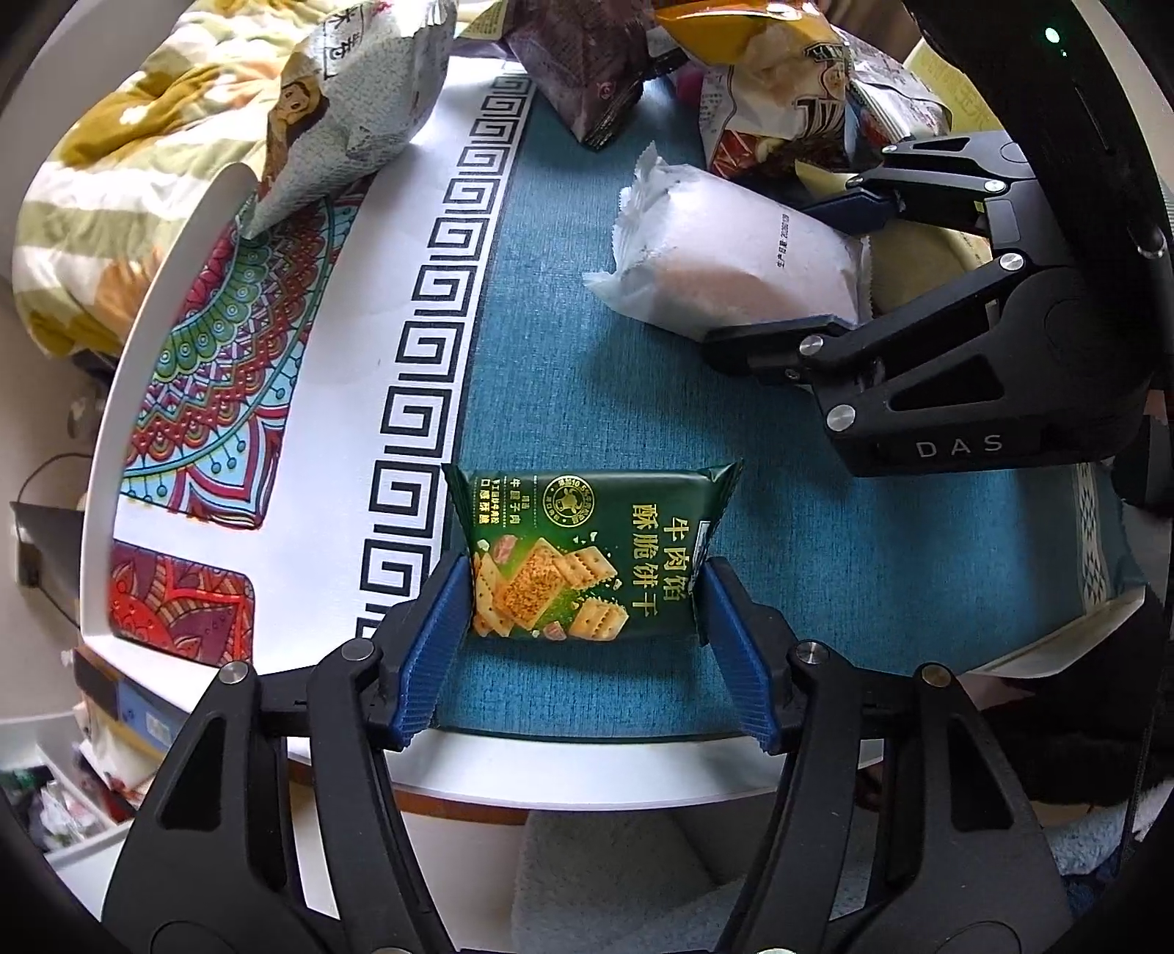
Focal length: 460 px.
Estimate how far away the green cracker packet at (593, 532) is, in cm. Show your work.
Actual size ~ 4.5 cm
Endpoints: (593, 472), (594, 641)
Size in the image = sqrt((594 - 593)**2 + (641 - 472)**2) = 169 px
Depth = focal length * actual size / size in the image = 460 * 4.5 / 169 = 12.2 cm
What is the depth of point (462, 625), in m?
0.104
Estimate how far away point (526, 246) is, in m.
0.157
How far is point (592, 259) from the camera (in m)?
0.159
